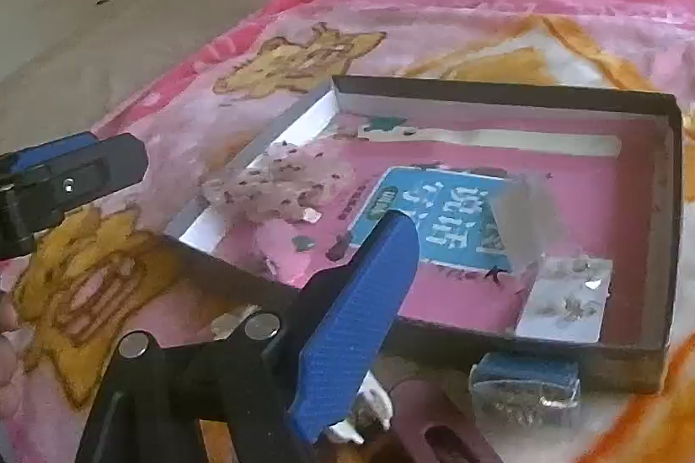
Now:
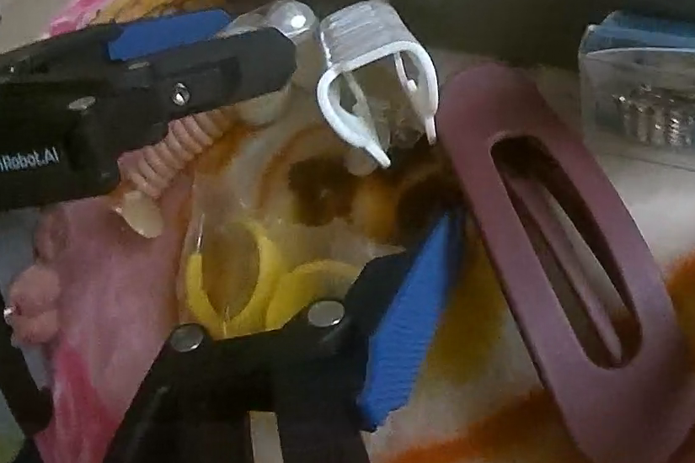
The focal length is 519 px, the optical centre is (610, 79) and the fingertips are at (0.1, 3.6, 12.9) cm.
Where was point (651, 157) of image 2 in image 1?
[520, 431]
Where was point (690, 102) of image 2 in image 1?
[537, 407]
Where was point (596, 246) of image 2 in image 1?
out of view
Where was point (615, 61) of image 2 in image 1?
[489, 389]
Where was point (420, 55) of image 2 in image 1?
[378, 389]
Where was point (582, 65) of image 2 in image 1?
[470, 389]
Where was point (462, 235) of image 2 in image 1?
out of view
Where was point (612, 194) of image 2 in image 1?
[497, 458]
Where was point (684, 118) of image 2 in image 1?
[535, 413]
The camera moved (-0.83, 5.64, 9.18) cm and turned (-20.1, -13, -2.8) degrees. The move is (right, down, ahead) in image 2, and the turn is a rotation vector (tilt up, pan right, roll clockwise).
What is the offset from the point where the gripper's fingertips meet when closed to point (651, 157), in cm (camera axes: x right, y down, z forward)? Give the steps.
In image 1: (520, 431)
Lens distortion: too large to triangulate
Depth by eye ≈ 13.4 cm
Right of the camera = (x - centre x) · depth / focal length = (651 - 610) · 13.4 / 519 = 1.1 cm
Down from the camera = (y - centre y) · depth / focal length = (157 - 79) · 13.4 / 519 = 2.0 cm
From the fingertips = (right, down, depth) - fingertips = (1.1, 2.0, 13.4) - (0.1, 3.6, 12.9) = (1.0, -1.6, 0.5) cm
Would closing now pinch that exact spot? maybe
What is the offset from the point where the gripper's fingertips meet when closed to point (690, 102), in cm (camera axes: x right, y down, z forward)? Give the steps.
In image 1: (537, 407)
Lens distortion: too large to triangulate
Depth by eye ≈ 11.9 cm
Right of the camera = (x - centre x) · depth / focal length = (690 - 610) · 11.9 / 519 = 1.8 cm
Down from the camera = (y - centre y) · depth / focal length = (102 - 79) · 11.9 / 519 = 0.5 cm
From the fingertips = (right, down, depth) - fingertips = (1.8, 0.5, 11.9) - (0.1, 3.6, 12.9) = (1.7, -3.1, -1.0) cm
Would closing now pinch that exact spot? no
